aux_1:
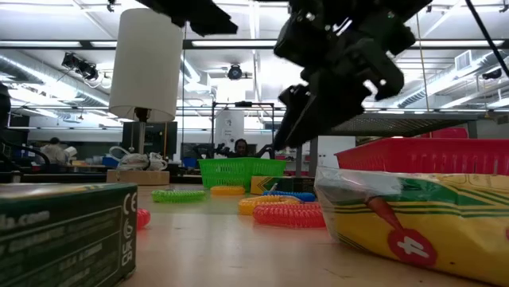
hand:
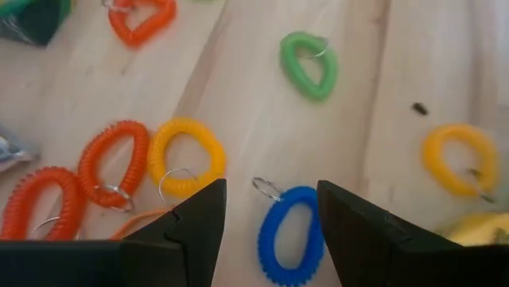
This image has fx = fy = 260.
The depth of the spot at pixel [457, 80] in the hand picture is 20.5 centimeters.
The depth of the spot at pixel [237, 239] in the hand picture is 15.9 centimeters.
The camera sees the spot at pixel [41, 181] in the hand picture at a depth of 15.9 centimeters.
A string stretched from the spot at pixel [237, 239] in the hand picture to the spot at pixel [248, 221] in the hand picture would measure 1.3 centimeters.
